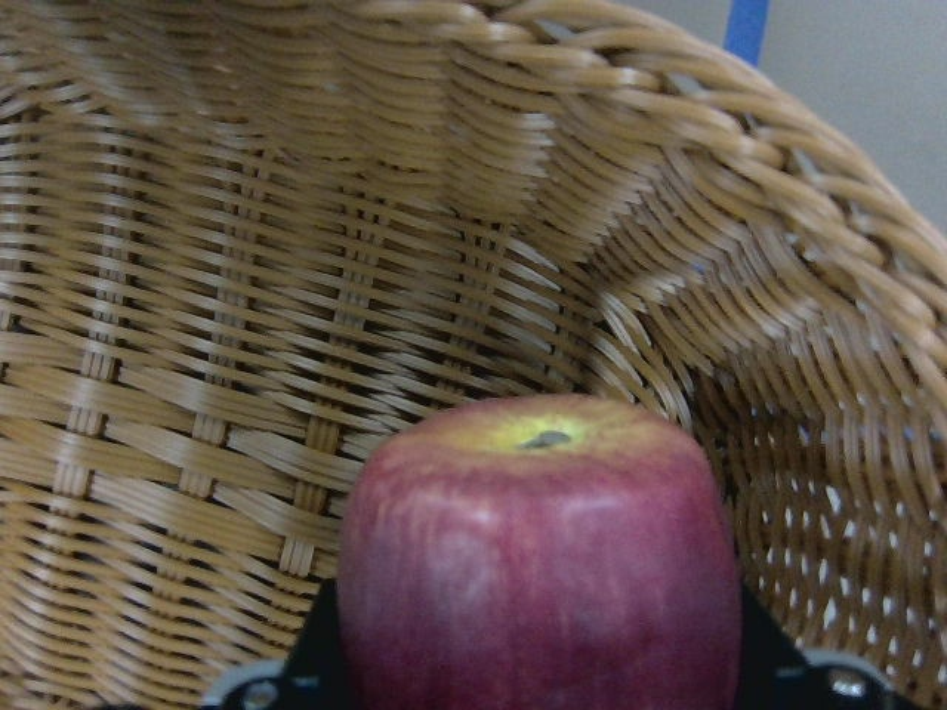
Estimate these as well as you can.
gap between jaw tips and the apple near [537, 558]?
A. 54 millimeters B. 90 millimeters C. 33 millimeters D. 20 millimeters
A
